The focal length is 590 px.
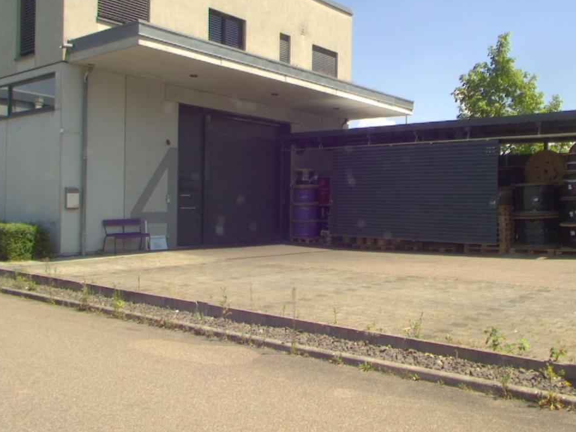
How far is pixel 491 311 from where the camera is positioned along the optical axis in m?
7.90

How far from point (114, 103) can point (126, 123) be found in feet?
2.04

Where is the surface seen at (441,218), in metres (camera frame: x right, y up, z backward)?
(4.40, -0.08, -16.78)

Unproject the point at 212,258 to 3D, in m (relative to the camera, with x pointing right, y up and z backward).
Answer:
(-1.90, -1.03, -14.89)

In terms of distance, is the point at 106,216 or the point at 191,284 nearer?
the point at 191,284

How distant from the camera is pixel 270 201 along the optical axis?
69.9 feet

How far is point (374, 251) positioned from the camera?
1830 cm

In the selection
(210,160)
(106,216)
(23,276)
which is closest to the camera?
(23,276)

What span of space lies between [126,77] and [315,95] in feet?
18.8

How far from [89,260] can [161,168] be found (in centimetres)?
398

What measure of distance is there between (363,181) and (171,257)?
6.72 m

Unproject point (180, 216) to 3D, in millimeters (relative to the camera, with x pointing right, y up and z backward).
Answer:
(-3262, -31, -18139)

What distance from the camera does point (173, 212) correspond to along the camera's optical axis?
17.5m

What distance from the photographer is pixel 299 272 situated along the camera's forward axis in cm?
1203

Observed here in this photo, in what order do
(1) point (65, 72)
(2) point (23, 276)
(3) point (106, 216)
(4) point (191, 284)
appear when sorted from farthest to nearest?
1. (3) point (106, 216)
2. (1) point (65, 72)
3. (2) point (23, 276)
4. (4) point (191, 284)

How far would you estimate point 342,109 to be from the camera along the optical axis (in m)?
20.8

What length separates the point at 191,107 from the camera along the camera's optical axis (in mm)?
17898

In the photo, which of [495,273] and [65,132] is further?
[65,132]

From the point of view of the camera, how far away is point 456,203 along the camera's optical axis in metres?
16.5

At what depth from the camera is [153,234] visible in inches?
668

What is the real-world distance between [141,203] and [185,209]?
189 cm

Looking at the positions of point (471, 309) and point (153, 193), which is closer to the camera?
point (471, 309)

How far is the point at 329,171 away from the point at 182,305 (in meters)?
15.5
